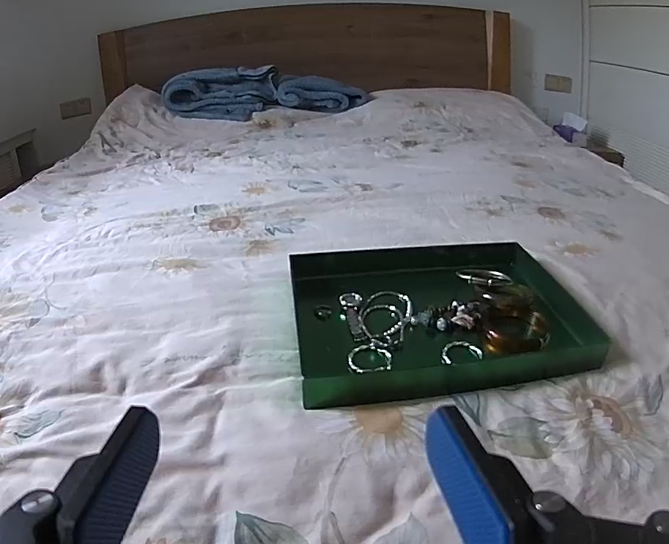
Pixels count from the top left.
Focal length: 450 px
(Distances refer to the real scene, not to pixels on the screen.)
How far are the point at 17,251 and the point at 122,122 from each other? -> Approx. 964 millimeters
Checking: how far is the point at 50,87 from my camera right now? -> Approx. 1713 millimeters
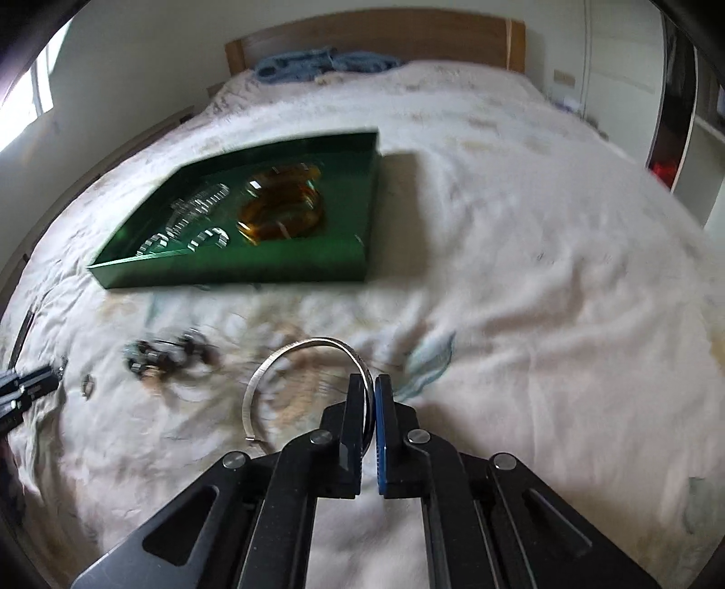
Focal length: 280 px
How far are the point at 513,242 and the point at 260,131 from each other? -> Approx. 552 millimeters
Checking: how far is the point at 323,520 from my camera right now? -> Approx. 93 millimeters
